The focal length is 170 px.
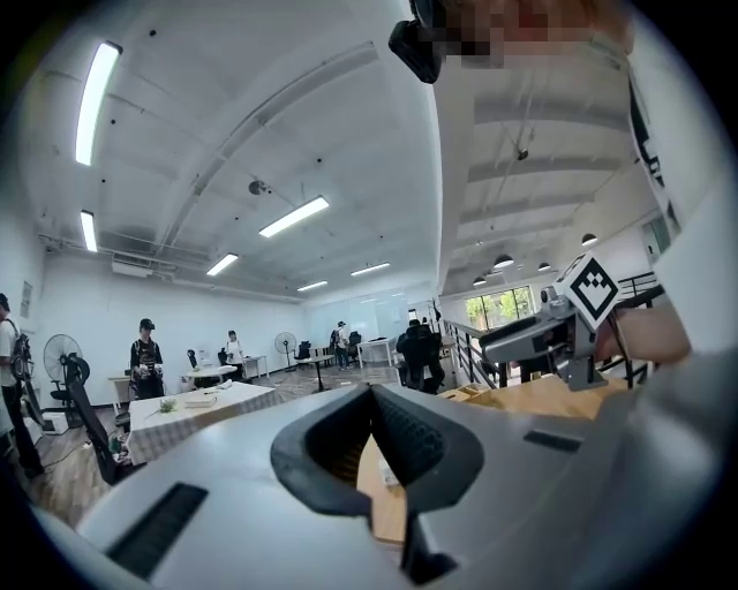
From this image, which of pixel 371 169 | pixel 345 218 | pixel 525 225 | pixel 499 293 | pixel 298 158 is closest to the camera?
pixel 298 158

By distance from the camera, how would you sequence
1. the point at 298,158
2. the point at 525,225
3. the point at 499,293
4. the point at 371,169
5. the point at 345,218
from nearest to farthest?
1. the point at 298,158
2. the point at 371,169
3. the point at 345,218
4. the point at 525,225
5. the point at 499,293

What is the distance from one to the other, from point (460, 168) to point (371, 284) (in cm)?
551.5

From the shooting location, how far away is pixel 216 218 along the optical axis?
275.5 cm

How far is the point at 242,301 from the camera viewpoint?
5161mm

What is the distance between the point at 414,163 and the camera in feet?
8.621

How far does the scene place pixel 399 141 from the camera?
216.7 centimetres

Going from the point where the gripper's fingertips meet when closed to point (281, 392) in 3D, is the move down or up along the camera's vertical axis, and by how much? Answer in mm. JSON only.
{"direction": "down", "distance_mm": 2224}

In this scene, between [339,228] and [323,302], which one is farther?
[323,302]

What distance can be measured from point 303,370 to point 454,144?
22.907 feet

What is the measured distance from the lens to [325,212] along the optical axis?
364.5cm

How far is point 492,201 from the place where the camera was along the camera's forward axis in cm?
379.3

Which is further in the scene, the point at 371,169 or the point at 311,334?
the point at 311,334

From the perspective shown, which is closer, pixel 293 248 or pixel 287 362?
pixel 293 248

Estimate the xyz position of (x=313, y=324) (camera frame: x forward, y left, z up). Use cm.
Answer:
(716.3, 236.6, -116.1)

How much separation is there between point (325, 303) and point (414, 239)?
4228mm

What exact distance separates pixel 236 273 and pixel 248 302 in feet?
3.703

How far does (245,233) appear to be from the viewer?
11.645 feet

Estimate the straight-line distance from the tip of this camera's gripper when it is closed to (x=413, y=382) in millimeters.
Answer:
2305

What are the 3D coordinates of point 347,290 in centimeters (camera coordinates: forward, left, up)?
(677.7, 82.9, 24.2)

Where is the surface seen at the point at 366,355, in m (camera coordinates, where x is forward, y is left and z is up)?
(6.201, 0.099, -2.146)

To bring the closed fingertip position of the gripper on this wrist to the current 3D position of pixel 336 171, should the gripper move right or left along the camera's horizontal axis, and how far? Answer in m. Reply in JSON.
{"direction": "left", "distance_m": 0.570}

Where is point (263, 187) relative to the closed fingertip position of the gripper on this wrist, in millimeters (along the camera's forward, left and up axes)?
(1565, 1251, 1356)

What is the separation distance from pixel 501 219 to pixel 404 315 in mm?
4513

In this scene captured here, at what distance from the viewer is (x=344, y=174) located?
106.70 inches

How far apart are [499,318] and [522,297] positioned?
1408 mm

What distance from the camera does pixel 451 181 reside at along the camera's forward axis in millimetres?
1161
